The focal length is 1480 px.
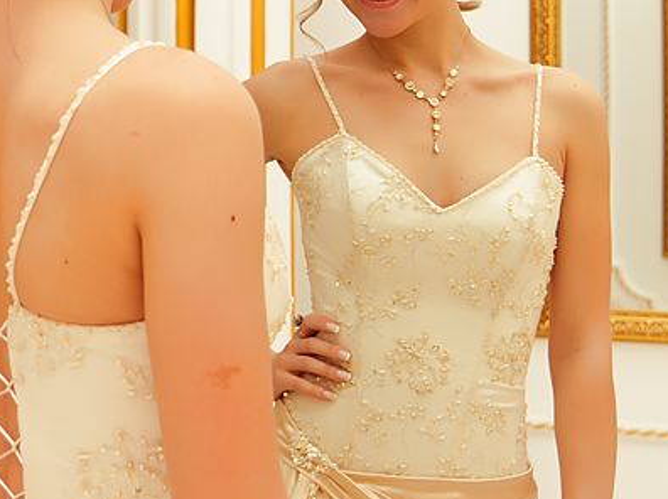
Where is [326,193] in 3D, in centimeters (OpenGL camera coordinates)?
(-1, 5, -139)

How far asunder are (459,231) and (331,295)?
0.14 meters

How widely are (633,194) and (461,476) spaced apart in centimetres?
32

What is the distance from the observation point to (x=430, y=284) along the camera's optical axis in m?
1.36

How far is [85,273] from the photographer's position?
35.4 inches

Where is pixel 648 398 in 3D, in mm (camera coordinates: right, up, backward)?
(305, -145, -1439)

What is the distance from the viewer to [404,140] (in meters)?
1.40

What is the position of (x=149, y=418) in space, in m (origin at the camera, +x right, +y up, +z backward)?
(-0.12, -0.11, -0.96)

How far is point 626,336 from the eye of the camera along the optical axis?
4.68 feet

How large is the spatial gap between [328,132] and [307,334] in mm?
196

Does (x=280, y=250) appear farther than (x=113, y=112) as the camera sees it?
Yes

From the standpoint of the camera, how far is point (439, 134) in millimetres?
1399

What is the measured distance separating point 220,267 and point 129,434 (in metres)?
0.17

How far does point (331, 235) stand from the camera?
4.57ft

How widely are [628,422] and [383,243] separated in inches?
12.2

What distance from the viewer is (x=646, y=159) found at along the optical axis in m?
1.42

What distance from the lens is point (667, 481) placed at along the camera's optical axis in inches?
57.5

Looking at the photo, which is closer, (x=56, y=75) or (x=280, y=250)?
(x=56, y=75)

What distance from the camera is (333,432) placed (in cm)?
139

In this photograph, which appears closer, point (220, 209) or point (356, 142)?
point (220, 209)

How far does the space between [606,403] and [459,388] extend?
0.16 meters
